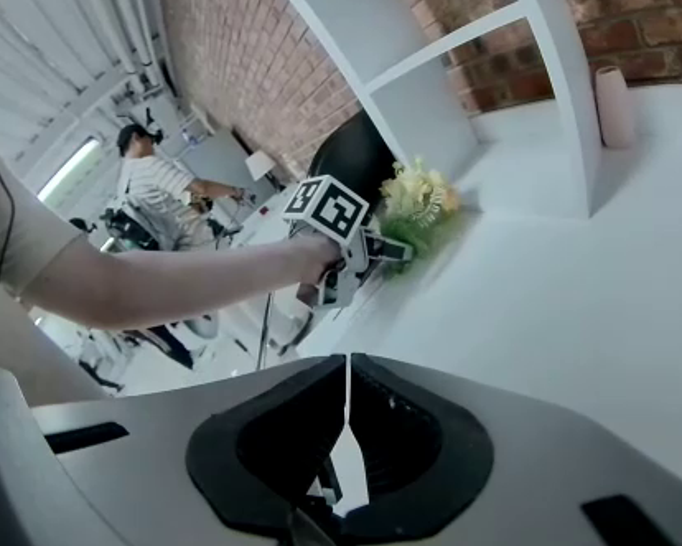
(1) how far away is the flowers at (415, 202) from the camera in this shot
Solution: ~33.2cm
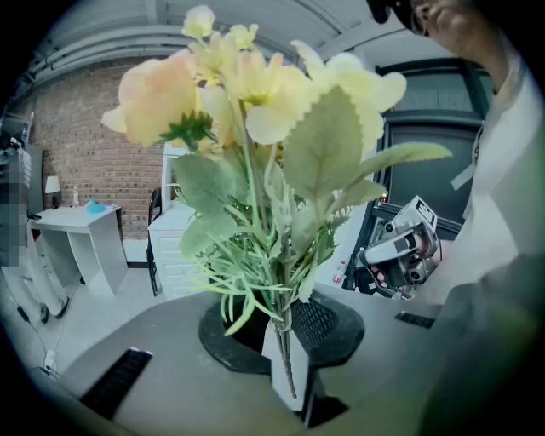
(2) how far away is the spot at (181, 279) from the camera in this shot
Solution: ~80.9cm
